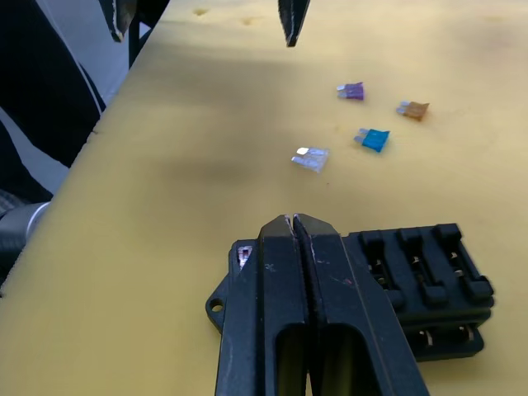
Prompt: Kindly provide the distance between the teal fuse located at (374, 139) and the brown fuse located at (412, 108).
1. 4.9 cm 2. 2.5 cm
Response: 1.

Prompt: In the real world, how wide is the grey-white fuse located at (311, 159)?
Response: 1.9 cm

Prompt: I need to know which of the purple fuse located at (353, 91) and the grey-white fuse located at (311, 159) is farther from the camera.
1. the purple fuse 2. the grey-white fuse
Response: 1.

